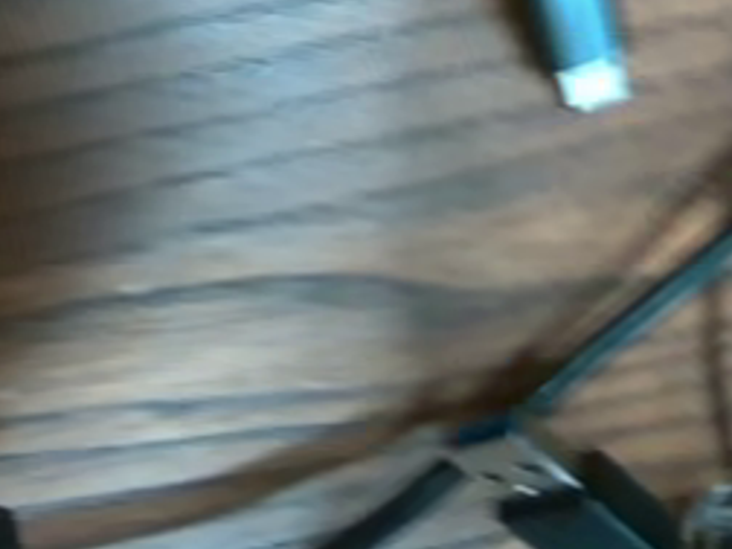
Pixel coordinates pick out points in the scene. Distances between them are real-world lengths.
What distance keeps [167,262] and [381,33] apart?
39mm

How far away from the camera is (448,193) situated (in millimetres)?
124

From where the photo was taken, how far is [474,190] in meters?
0.126

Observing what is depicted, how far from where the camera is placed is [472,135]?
4.88 inches

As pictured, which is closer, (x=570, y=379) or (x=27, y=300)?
(x=27, y=300)

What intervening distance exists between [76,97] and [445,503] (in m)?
0.074

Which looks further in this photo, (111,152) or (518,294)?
(518,294)

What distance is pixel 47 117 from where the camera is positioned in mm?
106

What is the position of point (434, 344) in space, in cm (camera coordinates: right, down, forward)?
(0.9, 0.9, 12.9)

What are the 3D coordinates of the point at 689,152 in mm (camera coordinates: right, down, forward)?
(47, -18, 136)

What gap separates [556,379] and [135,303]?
0.197ft

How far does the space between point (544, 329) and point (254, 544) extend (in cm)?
4.9

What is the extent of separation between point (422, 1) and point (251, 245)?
0.038m

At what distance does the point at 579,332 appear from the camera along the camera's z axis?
13.6 cm

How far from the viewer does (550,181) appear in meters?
0.129

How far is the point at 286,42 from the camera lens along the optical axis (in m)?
0.113

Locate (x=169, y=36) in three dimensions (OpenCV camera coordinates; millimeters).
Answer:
(-23, -28, 109)

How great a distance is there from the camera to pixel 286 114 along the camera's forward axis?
0.378 feet

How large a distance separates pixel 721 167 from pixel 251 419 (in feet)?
0.253

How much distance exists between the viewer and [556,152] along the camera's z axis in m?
0.129
